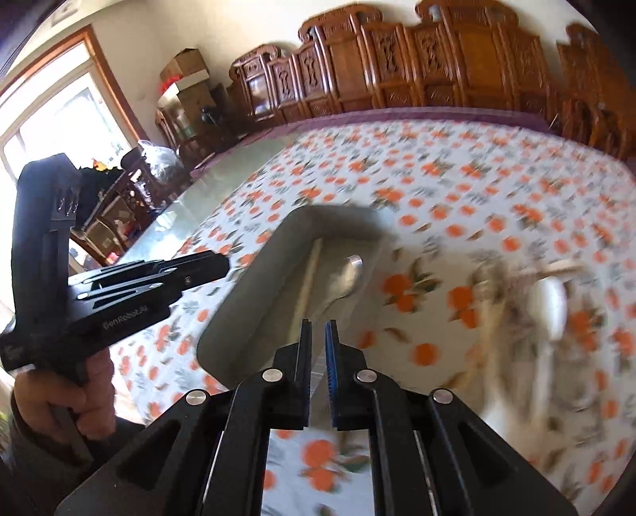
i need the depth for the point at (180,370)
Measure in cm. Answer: 24.9 centimetres
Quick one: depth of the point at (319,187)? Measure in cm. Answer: 41.6 centimetres
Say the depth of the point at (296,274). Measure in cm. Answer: 28.7 centimetres
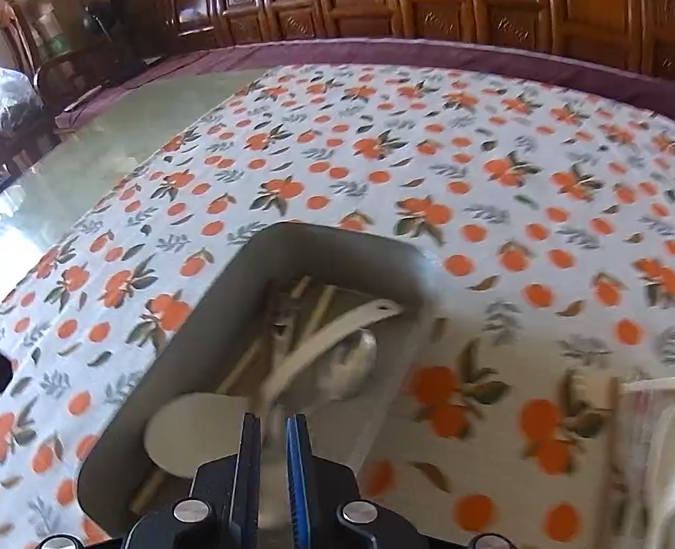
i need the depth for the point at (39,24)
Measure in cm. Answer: 129.4 centimetres
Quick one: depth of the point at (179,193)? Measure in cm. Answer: 43.6 centimetres
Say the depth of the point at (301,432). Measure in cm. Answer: 10.7 centimetres
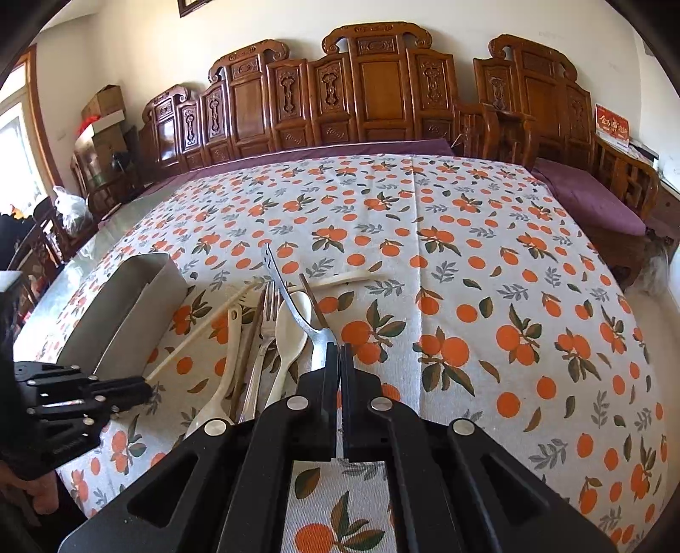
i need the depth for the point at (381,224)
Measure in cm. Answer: 34.3 centimetres
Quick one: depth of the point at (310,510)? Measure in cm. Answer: 12.4 centimetres
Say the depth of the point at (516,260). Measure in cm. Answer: 26.0 centimetres
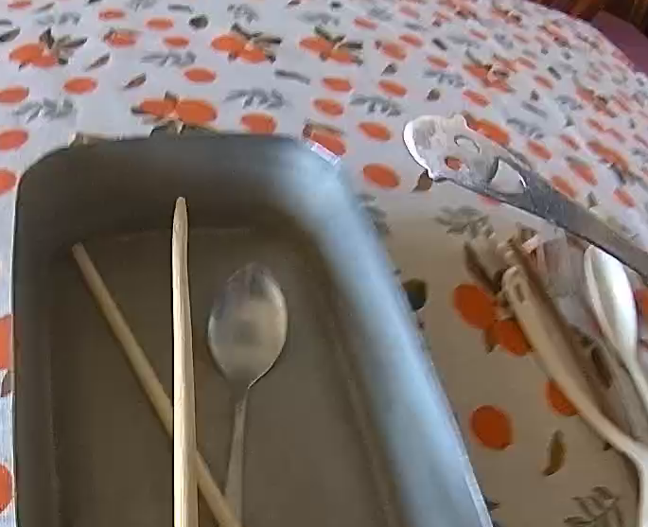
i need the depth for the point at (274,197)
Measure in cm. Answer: 25.5 centimetres
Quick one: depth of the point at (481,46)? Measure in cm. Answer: 52.4 centimetres
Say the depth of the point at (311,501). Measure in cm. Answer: 19.0 centimetres
